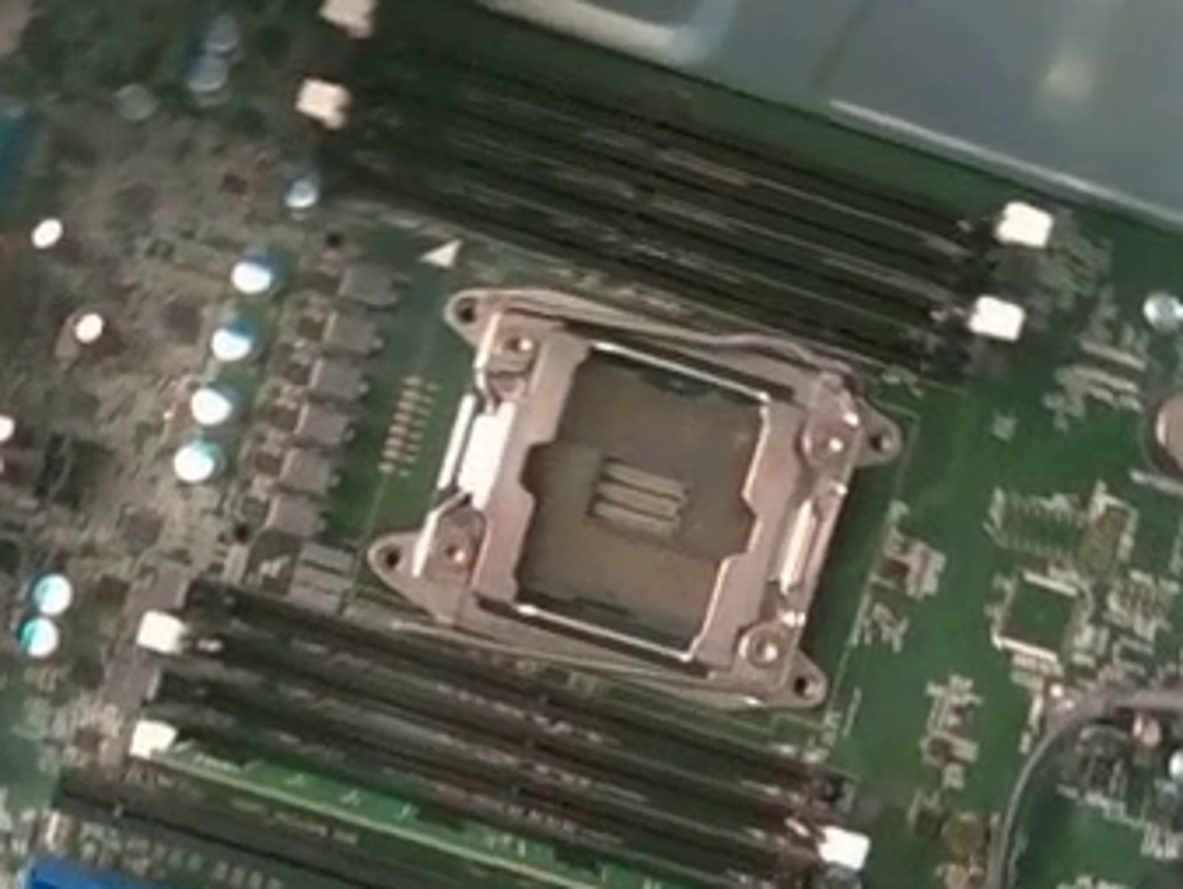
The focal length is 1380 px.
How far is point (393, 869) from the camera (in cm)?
29.8
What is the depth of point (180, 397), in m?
0.299
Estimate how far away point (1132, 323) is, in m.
0.305
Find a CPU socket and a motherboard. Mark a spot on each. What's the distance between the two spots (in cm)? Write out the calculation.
CPU socket: at (645, 477), depth ≈ 30.0 cm
Motherboard: at (544, 498), depth ≈ 29.8 cm
Gap across the image ≈ 2.3 cm
Depth gap = 30.0 - 29.8 = 0.2 cm
Distance = √(gap across the image² + depth gap²) = √(2.3² + 0.2²) = 2.3 cm
